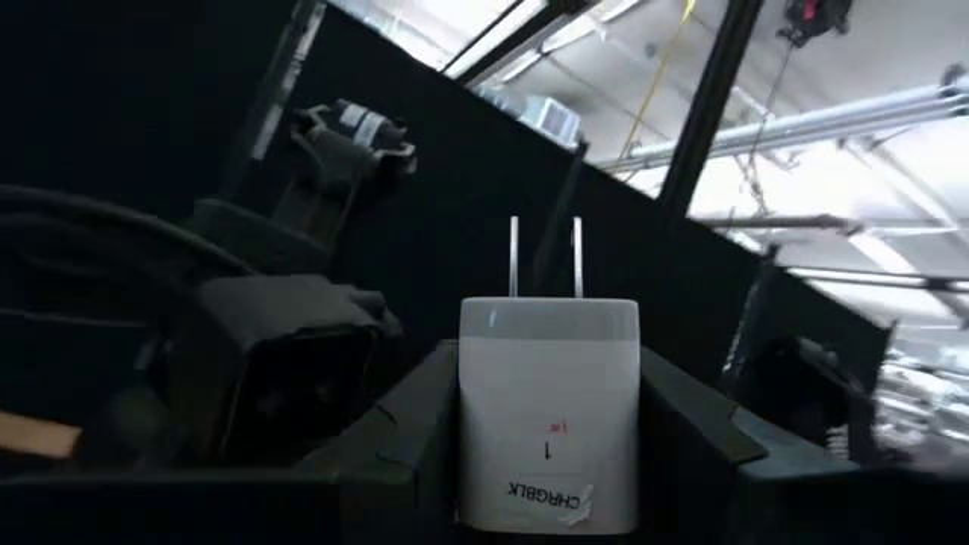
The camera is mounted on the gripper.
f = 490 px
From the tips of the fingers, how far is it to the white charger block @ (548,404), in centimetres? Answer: about 2.3 centimetres
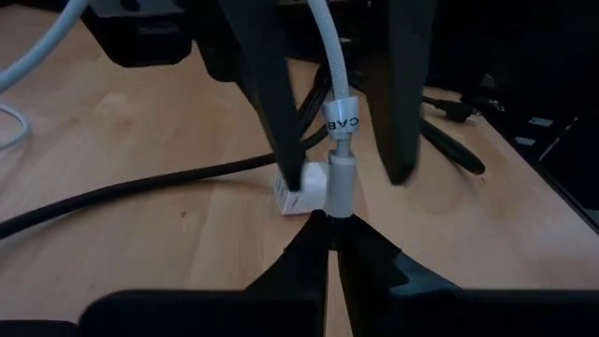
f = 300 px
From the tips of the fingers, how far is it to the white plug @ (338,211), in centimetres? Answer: about 1.2 centimetres
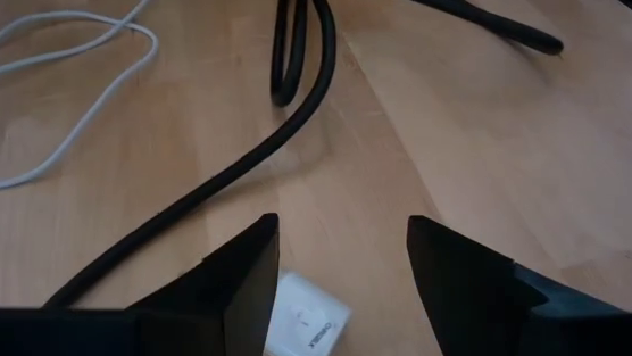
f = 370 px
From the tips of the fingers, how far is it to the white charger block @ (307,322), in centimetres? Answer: about 5.9 centimetres
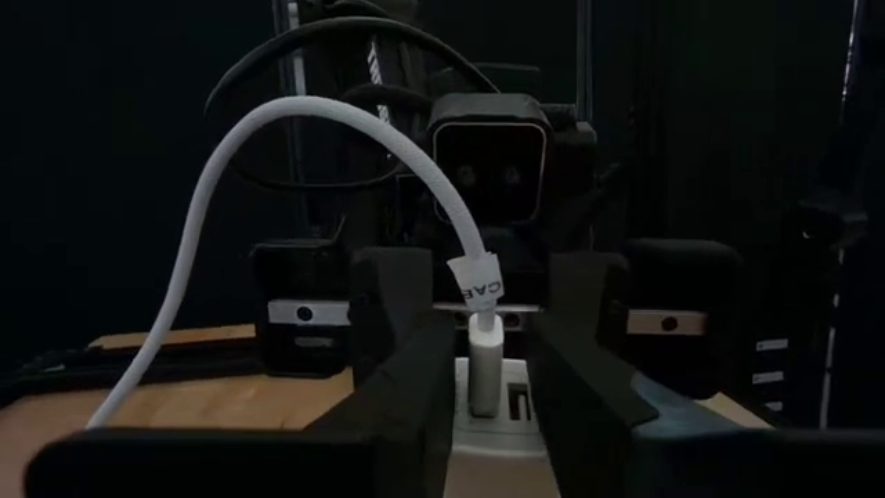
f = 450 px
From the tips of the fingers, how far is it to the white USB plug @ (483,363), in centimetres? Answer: about 1.1 centimetres
